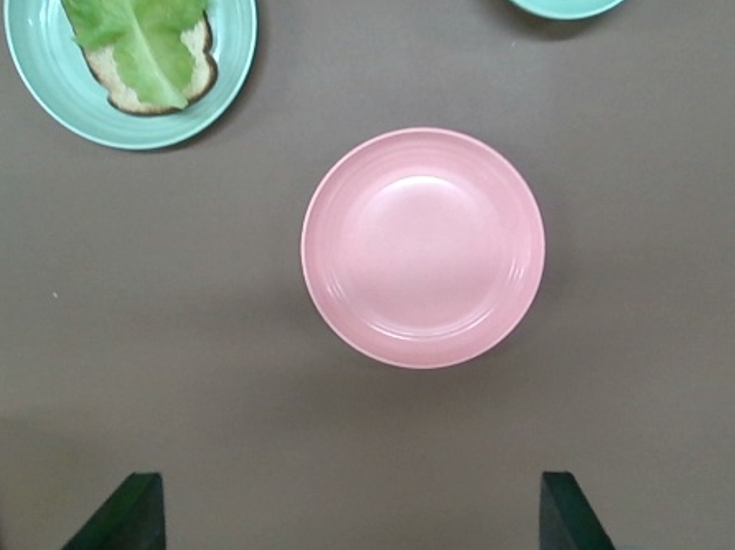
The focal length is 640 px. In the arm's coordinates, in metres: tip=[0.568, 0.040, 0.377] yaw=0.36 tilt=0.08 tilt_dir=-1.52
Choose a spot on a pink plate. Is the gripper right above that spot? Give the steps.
Pink plate: at (424, 247)
Spot straight below the gripper: (392, 245)
Offset right in the picture ≈ 0.026 m
Offset up in the picture ≈ -0.002 m
Picture right, in the arm's axes = (cos(yaw), sin(yaw)) = (cos(0.36), sin(0.36)) = (0.936, 0.352)
Picture up, in the arm's axes = (-sin(yaw), cos(yaw)) = (-0.352, 0.936)
Move = offset right × picture right + offset up × picture up = 0.026 × (0.936, 0.352) + (-0.002) × (-0.352, 0.936) = (0.025, 0.007) m
New position = tip + move = (0.568, 0.040) + (0.025, 0.007) = (0.593, 0.047) m
Length of the move = √(0.025² + 0.007²) = 0.026 m
Lined up (within 0.02 m)? 0.026 ≥ 0.02, so no
